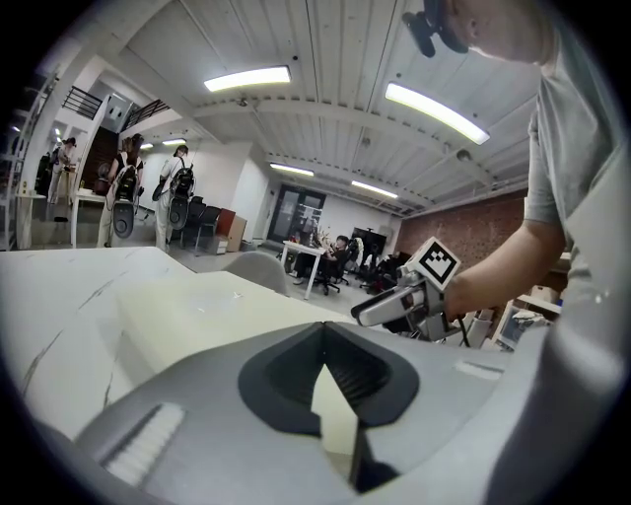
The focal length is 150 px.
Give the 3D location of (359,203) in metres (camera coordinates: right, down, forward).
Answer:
(1.308, -1.492, 4.615)

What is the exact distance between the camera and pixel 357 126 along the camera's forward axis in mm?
2013

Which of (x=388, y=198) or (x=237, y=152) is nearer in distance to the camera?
(x=237, y=152)

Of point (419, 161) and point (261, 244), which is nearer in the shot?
point (419, 161)

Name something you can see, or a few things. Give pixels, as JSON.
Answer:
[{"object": "folder", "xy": [198, 311]}]

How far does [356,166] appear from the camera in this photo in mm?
3344

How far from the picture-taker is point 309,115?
202.4 centimetres

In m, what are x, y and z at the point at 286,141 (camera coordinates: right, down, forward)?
(-0.768, -2.539, 2.988)

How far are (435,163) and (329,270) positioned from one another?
2878 mm

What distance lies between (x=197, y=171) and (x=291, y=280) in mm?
3934

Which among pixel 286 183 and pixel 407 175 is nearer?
pixel 407 175

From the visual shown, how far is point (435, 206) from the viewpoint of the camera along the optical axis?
3.331 m

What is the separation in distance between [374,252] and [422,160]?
7.838 feet

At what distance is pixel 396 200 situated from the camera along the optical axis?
4.219 meters

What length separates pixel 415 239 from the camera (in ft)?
13.310

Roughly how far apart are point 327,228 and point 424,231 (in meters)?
2.903

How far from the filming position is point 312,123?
2.221 metres

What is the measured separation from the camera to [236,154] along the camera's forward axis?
3084 mm
